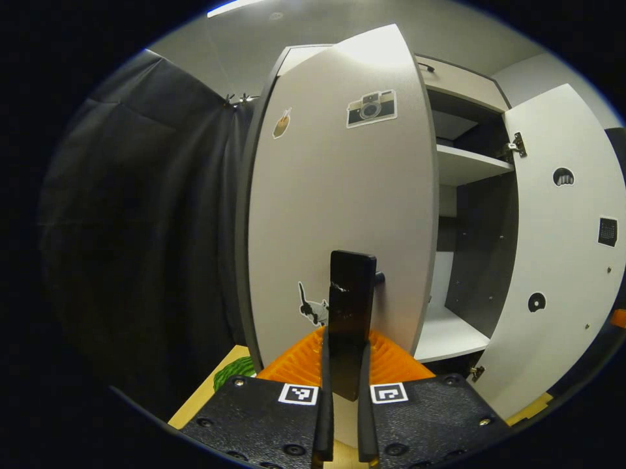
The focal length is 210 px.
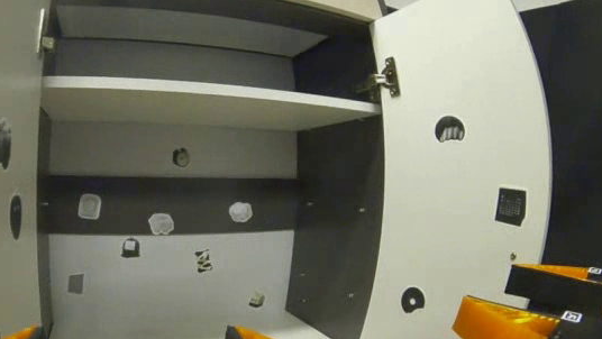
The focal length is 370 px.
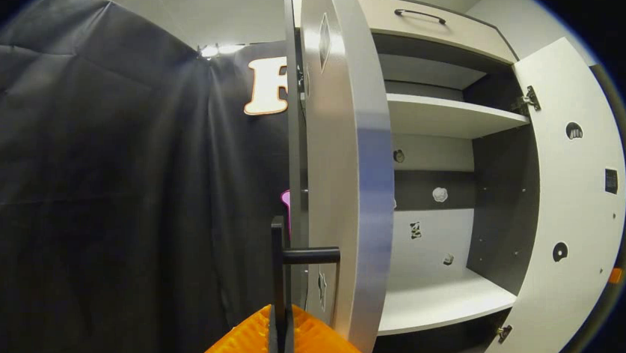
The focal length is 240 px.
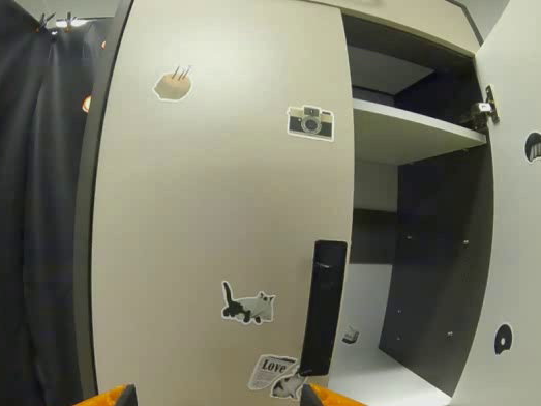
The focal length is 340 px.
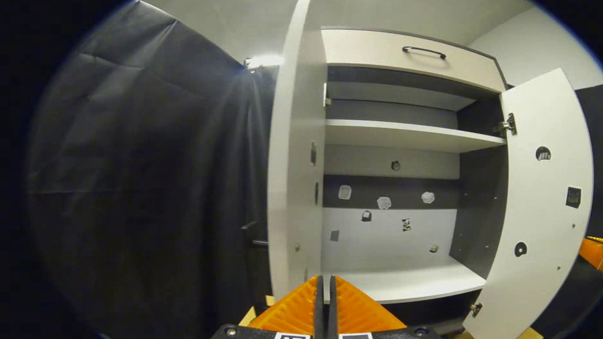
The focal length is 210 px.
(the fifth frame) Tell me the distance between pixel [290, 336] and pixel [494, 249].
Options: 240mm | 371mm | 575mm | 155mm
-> 575mm
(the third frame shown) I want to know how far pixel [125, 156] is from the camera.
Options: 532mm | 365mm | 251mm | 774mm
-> 532mm
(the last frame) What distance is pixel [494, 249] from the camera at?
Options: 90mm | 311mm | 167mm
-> 311mm
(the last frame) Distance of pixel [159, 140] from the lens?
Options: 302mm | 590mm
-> 590mm
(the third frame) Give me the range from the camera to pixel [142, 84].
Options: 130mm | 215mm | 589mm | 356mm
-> 589mm
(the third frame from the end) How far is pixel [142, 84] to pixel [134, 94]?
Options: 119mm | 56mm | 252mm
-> 56mm
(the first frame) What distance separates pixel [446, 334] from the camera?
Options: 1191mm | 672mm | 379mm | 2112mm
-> 379mm
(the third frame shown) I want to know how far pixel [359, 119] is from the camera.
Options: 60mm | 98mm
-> 98mm
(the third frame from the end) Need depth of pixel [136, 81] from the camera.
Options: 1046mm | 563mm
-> 563mm
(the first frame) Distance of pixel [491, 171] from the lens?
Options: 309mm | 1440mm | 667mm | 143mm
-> 309mm
